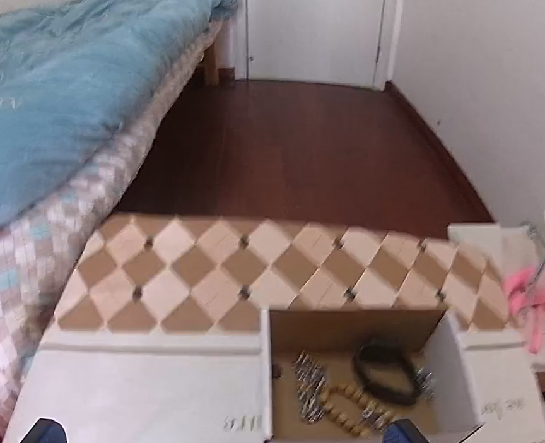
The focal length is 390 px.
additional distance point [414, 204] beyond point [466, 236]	1.5 ft.
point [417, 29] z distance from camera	6.0 ft.
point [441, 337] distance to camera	1.1 ft.
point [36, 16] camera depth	5.0 ft.
